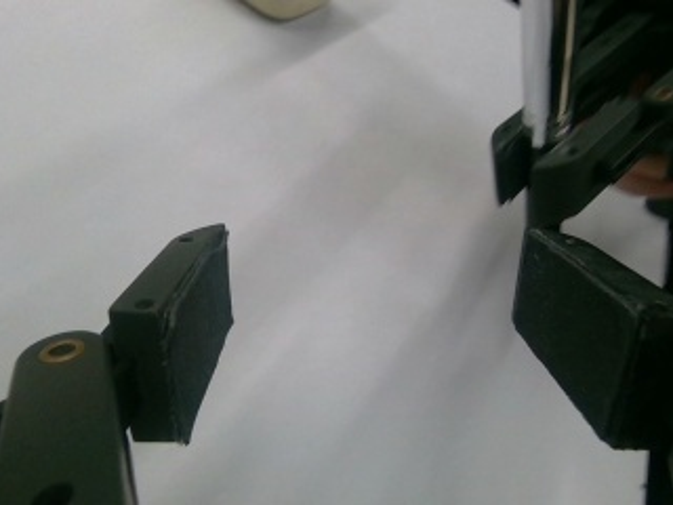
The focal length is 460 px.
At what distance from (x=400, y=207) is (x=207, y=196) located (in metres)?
0.107

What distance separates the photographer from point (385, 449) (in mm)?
180

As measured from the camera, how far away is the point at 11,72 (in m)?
0.213

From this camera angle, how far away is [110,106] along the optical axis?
8.80 inches

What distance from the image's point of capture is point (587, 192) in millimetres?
136

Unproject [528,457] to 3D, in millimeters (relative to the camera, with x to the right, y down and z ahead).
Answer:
(86, 91, 204)

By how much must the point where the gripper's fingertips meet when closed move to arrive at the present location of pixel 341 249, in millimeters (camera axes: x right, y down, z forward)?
(-5, -4, 116)

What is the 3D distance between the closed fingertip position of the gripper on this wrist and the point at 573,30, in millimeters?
82

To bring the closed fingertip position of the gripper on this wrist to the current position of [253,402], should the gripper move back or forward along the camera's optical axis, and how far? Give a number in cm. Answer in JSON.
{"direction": "forward", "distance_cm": 6.0}

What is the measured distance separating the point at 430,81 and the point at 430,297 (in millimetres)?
186

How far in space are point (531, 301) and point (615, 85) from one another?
0.122m

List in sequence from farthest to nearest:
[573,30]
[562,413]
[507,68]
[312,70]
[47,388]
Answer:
[507,68] > [312,70] > [562,413] > [573,30] > [47,388]

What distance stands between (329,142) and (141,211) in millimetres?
116

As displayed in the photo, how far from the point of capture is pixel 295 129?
0.862 feet

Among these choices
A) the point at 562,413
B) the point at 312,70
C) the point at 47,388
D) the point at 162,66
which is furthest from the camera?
the point at 312,70

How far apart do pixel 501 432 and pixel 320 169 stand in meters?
0.159

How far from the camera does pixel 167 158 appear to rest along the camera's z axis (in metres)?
0.218

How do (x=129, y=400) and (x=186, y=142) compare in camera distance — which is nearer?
(x=129, y=400)

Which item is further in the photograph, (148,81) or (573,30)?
(148,81)

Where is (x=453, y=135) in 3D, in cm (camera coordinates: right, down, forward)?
(8.0, -8.0, 31.6)

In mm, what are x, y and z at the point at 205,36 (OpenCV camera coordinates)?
(-81, -132, 278)

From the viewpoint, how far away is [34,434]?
5.3 centimetres

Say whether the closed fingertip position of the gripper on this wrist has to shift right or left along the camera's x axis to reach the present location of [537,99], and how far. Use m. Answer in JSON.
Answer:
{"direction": "right", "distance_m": 0.050}

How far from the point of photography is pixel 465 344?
0.734ft

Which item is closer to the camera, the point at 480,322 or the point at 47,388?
the point at 47,388

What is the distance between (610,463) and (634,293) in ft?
0.626

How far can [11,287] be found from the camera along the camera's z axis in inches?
6.36
